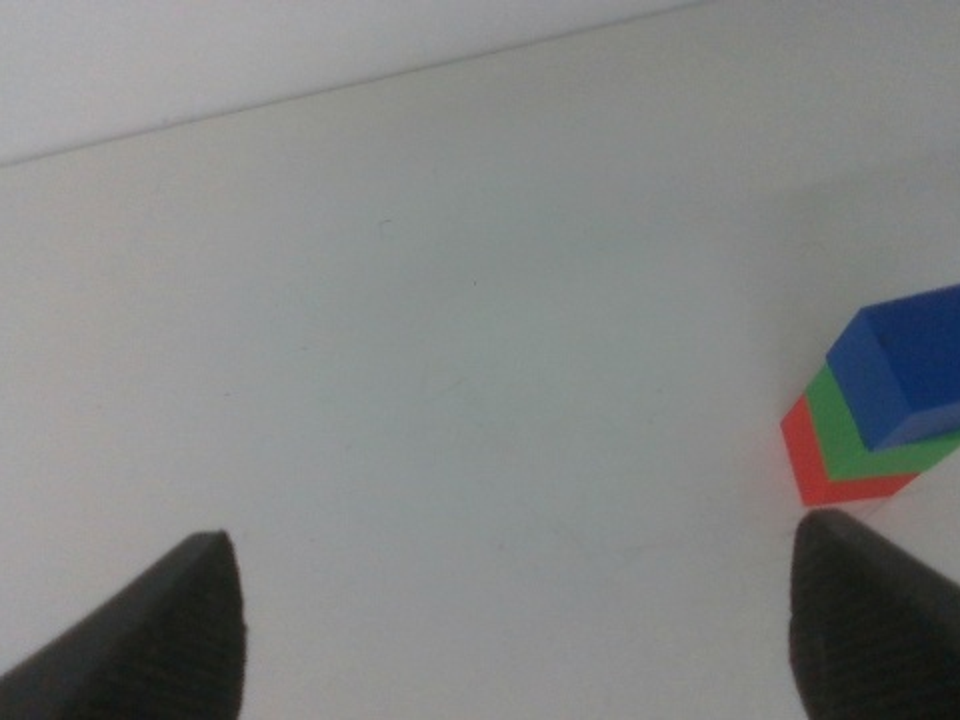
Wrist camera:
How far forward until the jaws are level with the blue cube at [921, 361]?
Approximately 242mm.
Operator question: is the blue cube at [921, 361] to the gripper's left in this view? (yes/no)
No
